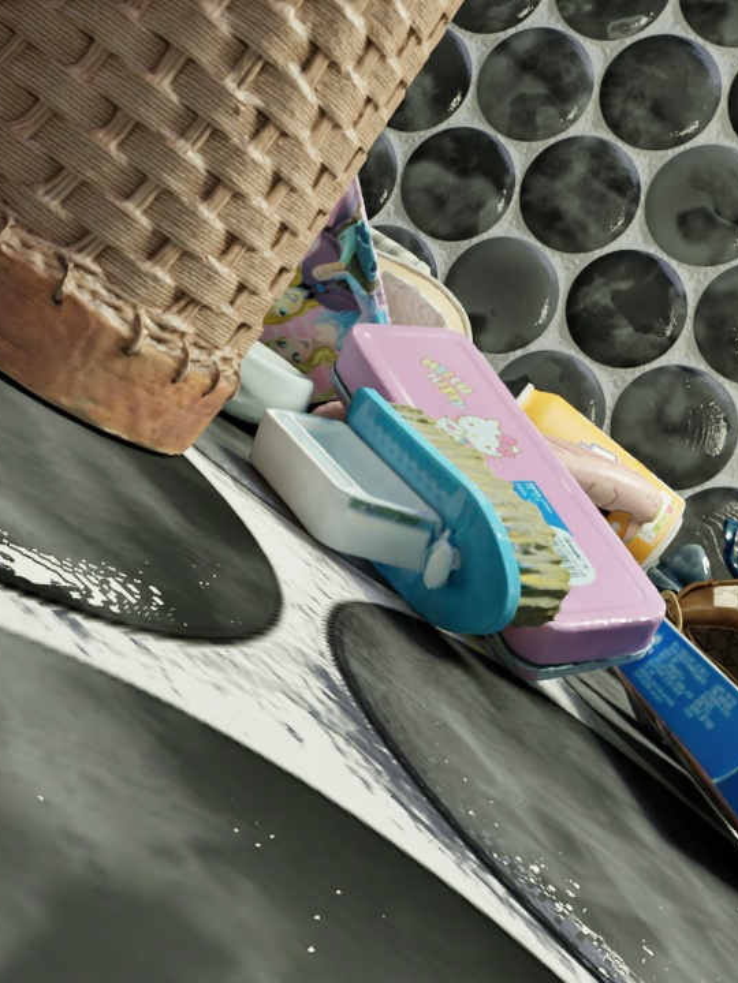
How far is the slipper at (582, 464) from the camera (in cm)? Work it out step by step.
Edge pixels: (332, 400), (641, 526)
Real size across the line of sight ≈ 17.8 cm
Size in pixels = sqrt((641 - 332)^2 + (526 - 400)^2) = 334 px
Focal length ≈ 1250 px
Depth = focal length * real size / size in pixels = 1250 * 17.8 / 334 = 66.6 cm
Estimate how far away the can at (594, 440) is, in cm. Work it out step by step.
Edge pixels: (525, 384), (658, 559)
Real size across the line of sight ≈ 15.4 cm
Size in pixels = sqrt((658 - 525)^2 + (559 - 384)^2) = 220 px
Depth = focal length * real size / size in pixels = 1250 * 15.4 / 220 = 87.5 cm
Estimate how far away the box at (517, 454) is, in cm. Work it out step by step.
Edge pixels: (389, 326), (605, 665)
Real size across the line of sight ≈ 18.2 cm
Size in pixels = sqrt((605 - 389)^2 + (665 - 326)^2) = 402 px
Depth = focal length * real size / size in pixels = 1250 * 18.2 / 402 = 56.6 cm
